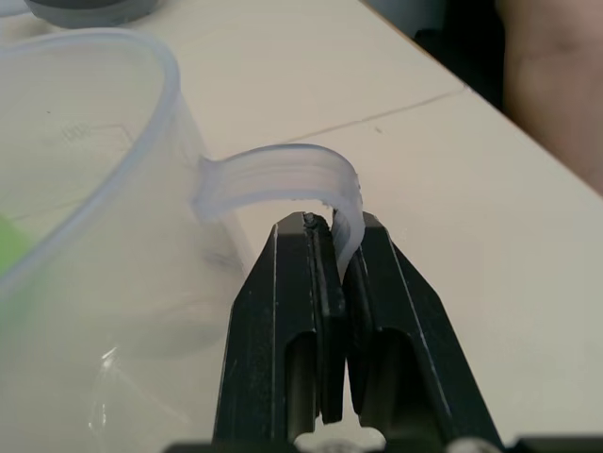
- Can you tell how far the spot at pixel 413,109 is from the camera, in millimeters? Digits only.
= 280
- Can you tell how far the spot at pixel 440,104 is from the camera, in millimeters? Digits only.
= 283
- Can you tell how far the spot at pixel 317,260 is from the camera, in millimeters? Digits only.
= 67
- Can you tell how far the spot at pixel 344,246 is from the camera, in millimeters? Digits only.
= 69
